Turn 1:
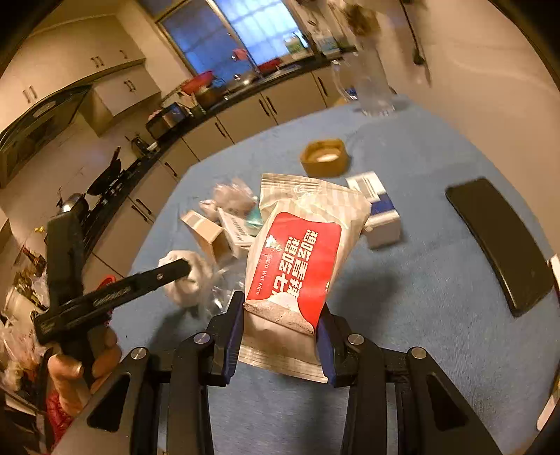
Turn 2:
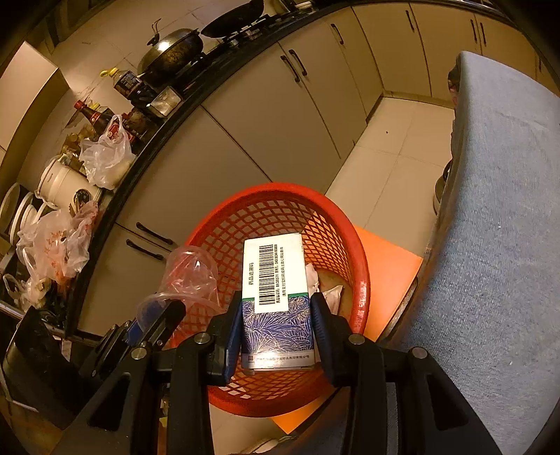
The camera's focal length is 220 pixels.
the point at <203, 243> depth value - 9.5in.
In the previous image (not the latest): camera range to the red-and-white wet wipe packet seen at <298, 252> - 4.3in.
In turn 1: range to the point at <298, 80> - 43.2in.
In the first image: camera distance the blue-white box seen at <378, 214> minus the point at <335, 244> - 2.8in.
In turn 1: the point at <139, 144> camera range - 57.1in.
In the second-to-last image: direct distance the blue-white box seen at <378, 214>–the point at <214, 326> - 6.5in.
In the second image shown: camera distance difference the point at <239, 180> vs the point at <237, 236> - 16.6in.
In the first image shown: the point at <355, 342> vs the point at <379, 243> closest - The point at <355, 342>.
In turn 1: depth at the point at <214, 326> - 3.4in.
